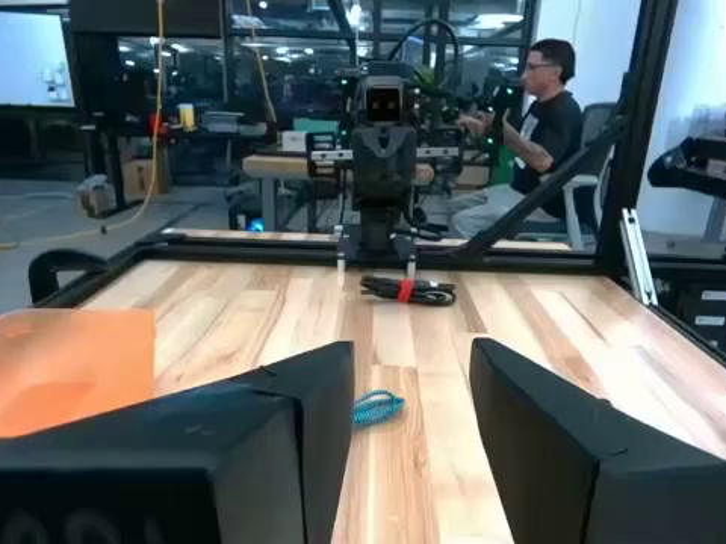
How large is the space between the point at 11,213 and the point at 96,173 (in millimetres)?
789

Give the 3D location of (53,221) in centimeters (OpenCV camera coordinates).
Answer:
(-260.9, -42.7, 412.4)

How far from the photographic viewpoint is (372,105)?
22.59 inches

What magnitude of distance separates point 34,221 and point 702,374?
15.935 ft

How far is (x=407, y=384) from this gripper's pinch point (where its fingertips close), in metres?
0.35

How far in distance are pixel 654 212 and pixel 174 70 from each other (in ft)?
13.67

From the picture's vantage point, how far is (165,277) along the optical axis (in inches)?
27.36

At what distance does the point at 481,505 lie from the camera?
0.32 meters

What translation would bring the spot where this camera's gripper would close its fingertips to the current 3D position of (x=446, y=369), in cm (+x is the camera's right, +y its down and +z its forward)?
(7.1, 7.6, 37.1)

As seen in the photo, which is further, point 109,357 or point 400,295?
point 400,295

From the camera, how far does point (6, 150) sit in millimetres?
4608

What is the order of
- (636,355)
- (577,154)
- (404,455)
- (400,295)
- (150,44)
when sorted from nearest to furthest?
1. (404,455)
2. (636,355)
3. (400,295)
4. (577,154)
5. (150,44)

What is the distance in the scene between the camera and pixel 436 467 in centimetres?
35.0

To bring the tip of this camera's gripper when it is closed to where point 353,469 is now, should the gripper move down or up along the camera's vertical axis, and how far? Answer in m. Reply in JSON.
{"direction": "down", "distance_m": 0.120}

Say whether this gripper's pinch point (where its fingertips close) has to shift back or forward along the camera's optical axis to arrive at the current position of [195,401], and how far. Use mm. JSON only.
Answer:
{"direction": "back", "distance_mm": 48}

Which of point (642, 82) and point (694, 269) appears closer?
point (642, 82)

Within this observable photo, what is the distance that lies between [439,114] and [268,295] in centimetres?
31.5

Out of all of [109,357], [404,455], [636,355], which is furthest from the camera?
[636,355]

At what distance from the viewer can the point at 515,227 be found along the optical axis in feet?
2.49

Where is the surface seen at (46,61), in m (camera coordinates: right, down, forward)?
(-2.546, -1.695, 3.932)

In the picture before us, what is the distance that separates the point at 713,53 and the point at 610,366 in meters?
3.99

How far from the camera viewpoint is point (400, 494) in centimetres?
32.4

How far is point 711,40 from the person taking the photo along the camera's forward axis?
3377 millimetres

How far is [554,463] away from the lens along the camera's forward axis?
67 millimetres

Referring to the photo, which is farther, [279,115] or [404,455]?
[279,115]

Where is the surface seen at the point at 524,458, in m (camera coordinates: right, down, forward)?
(0.026, 0.030, 0.077)

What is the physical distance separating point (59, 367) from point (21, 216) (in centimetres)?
471.1
